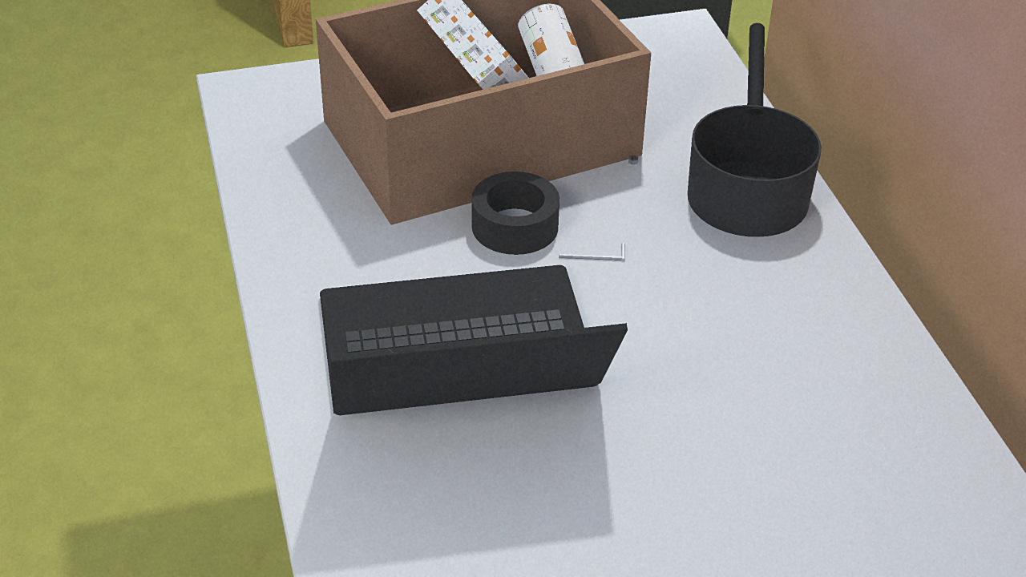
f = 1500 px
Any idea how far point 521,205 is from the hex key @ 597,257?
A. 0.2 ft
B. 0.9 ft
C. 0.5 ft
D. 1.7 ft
C
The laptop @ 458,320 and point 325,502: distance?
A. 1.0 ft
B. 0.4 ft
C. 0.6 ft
A
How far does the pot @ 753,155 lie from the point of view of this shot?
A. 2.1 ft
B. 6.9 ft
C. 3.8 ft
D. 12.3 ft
B
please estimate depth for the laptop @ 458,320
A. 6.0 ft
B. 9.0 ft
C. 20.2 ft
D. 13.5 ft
A
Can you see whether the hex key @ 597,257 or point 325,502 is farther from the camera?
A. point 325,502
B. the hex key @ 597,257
B
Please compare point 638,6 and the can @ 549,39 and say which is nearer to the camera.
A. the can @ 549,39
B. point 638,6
A
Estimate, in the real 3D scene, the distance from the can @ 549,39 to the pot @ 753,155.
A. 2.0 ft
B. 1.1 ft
B
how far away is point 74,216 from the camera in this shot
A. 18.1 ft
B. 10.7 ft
B
